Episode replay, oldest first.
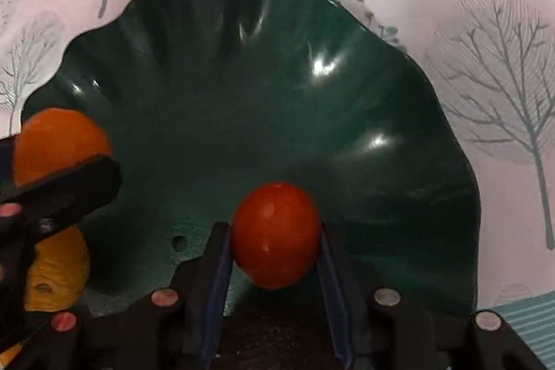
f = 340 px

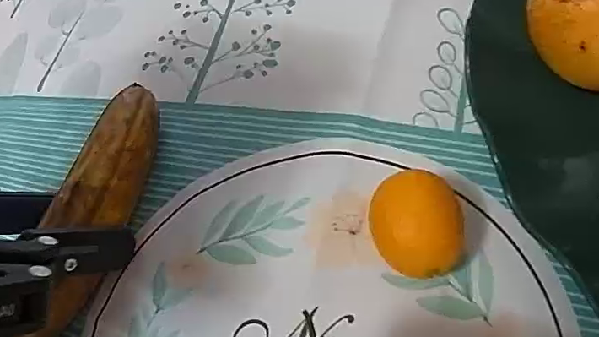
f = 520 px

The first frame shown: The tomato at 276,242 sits 10.5 cm from the camera.
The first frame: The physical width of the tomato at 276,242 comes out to 3.0 cm.
